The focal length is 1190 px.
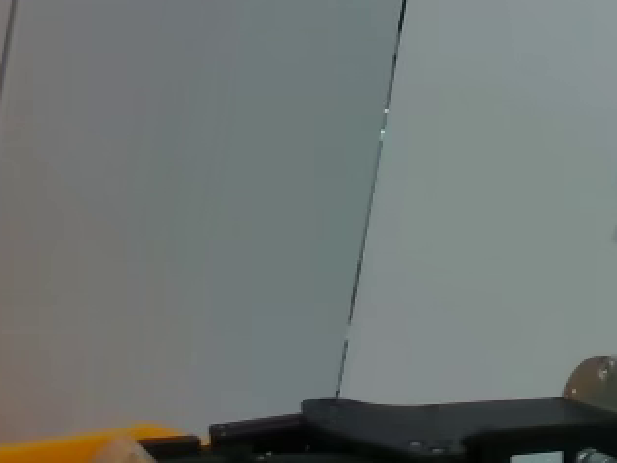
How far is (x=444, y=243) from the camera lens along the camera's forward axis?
2.899ft

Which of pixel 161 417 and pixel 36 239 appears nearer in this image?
pixel 36 239

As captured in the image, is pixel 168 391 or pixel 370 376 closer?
pixel 168 391

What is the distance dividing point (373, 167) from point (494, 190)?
0.093m

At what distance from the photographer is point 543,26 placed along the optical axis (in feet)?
2.829

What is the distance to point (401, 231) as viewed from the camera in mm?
895

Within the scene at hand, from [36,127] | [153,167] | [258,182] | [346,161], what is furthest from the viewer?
[346,161]

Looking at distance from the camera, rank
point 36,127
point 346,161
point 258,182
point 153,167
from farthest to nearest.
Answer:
point 346,161, point 258,182, point 153,167, point 36,127

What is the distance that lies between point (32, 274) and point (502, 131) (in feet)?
1.357

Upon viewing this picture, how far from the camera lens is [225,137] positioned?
2.315ft

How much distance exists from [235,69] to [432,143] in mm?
232

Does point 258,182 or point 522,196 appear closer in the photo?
point 258,182

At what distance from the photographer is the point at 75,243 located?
1.965ft

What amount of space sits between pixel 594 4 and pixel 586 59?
0.130 feet

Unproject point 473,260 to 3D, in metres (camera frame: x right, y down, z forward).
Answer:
(0.122, 0.022, 0.876)

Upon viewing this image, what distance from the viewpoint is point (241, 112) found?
71.7 cm

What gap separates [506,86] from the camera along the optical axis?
34.26 inches

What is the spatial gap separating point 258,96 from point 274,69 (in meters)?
0.024

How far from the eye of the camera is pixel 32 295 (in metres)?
0.579

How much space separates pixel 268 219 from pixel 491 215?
193mm

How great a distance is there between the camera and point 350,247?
882mm

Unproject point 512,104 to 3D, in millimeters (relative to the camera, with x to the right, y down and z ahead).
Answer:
(150, -94, 868)

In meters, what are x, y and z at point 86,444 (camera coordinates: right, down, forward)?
(-0.098, 0.094, 0.535)
